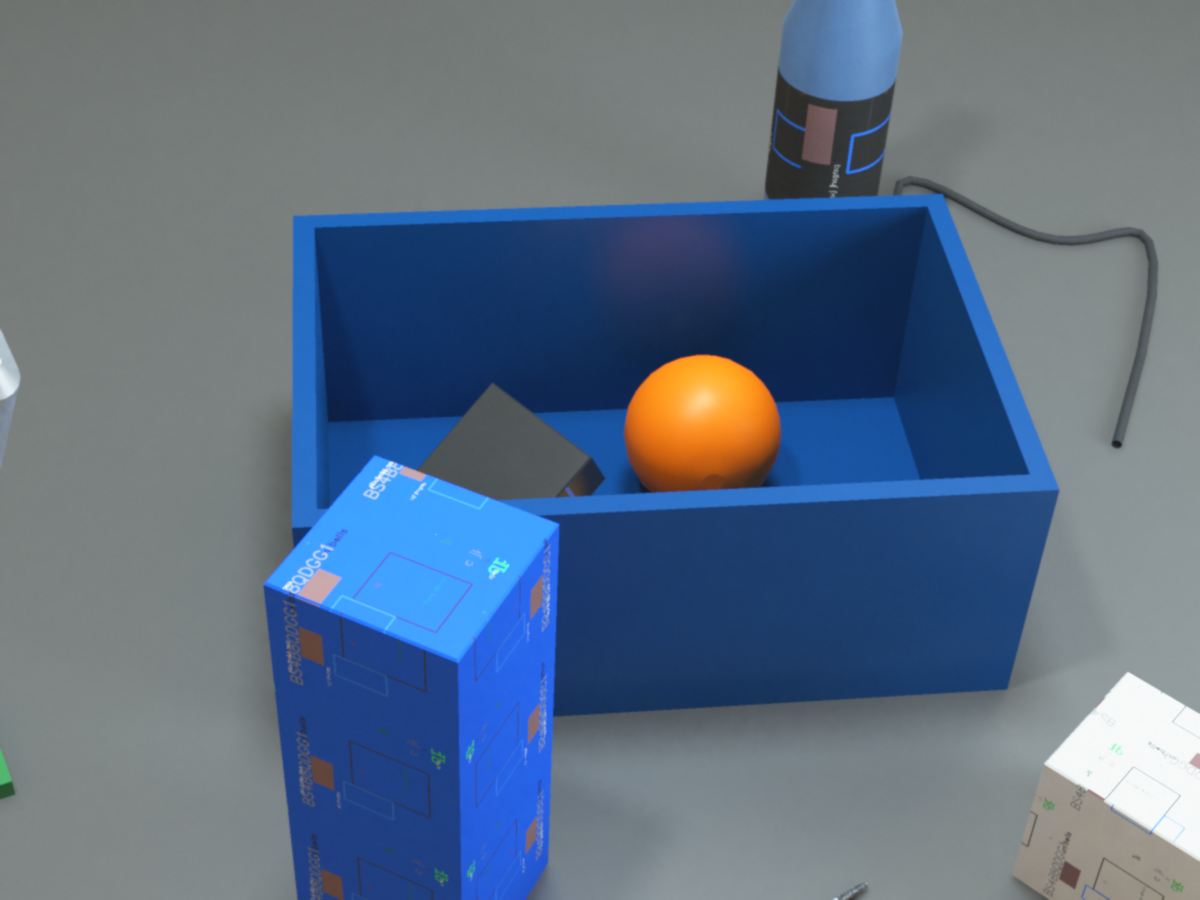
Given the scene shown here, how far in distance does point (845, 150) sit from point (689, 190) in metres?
0.138

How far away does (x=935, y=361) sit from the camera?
0.939 metres

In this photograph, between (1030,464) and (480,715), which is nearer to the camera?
(480,715)

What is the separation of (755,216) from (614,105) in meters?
0.301

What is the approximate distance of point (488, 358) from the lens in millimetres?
974

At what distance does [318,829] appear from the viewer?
73.2cm

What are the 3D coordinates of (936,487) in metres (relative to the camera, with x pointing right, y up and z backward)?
(0.132, -0.015, -0.801)

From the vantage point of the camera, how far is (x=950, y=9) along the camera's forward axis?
130.8cm

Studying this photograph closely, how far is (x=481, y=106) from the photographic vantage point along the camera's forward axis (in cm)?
120.5

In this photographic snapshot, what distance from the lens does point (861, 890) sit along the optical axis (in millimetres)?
800

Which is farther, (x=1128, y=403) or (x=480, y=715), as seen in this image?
(x=1128, y=403)

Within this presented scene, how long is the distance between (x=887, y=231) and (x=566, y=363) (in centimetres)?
16.5

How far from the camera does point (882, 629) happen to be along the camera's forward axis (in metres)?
0.848

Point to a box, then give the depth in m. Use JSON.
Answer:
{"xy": [416, 692], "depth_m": 0.652}

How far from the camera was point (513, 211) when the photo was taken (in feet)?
3.038

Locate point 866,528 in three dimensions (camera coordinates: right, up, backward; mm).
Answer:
(105, -31, -806)

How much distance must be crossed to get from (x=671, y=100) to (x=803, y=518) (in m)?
0.483

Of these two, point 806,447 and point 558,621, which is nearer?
point 558,621
